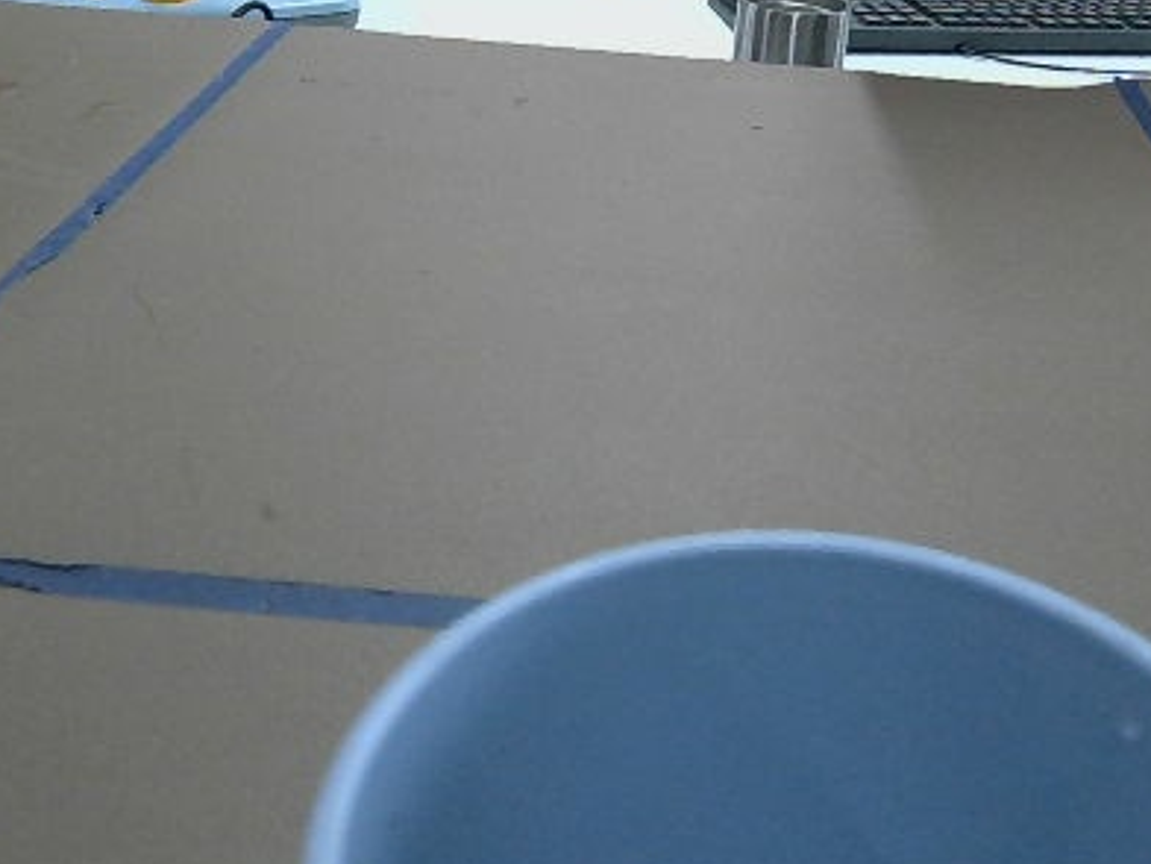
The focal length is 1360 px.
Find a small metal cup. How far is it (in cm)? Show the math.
Location: (788, 24)
Opposite edges: (735, 21), (846, 28)
Size in the image = sqrt((846 - 735)^2 + (28 - 21)^2) = 111 px
Real size ≈ 5.5 cm
Distance from the camera = focal length * real size / size in the image = 1360 * 5.5 / 111 = 67.4 cm
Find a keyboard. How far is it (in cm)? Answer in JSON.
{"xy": [985, 19], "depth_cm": 107.9}
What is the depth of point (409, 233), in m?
0.451
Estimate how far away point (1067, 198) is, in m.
0.522
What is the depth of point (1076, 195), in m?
0.526
